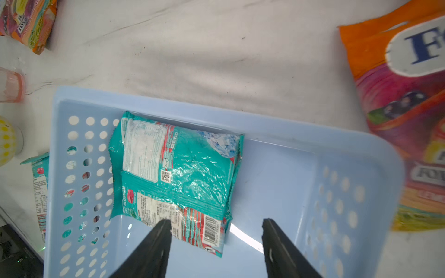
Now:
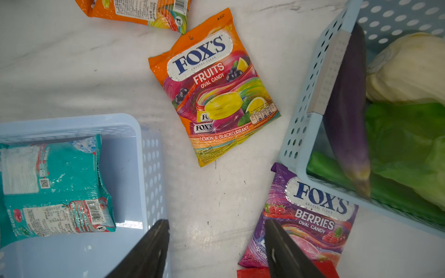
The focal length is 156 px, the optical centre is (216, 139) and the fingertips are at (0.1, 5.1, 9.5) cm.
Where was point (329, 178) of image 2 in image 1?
out of view
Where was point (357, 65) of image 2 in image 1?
out of view
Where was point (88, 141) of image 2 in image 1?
[225, 139]
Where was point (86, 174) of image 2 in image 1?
[215, 184]
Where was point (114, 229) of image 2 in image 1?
[221, 254]
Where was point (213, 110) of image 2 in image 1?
out of view
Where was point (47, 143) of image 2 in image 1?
[174, 126]
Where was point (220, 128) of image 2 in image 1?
out of view
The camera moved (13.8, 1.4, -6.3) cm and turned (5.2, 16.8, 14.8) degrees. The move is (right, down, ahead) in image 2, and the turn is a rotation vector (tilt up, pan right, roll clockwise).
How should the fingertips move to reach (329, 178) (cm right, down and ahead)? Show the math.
In image 1: out of view, so can't triangulate
Depth ≈ 20.1 cm
Right of the camera ≈ 14.7 cm
Down from the camera ≈ 4.8 cm
From the fingertips = (right, down, depth) - fingertips = (14.7, 4.8, 20.1) - (0.1, 5.1, 9.5) = (14.6, -0.3, 10.6) cm
Between the fingers? no
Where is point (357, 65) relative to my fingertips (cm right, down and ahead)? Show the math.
In image 1: out of view, so can't triangulate
Depth ≈ 18.1 cm
Right of the camera ≈ 16.5 cm
Down from the camera ≈ -8.0 cm
From the fingertips = (right, down, depth) - fingertips = (16.5, -8.0, 18.1) - (0.1, 5.1, 9.5) = (16.4, -13.1, 8.6) cm
Between the fingers? no
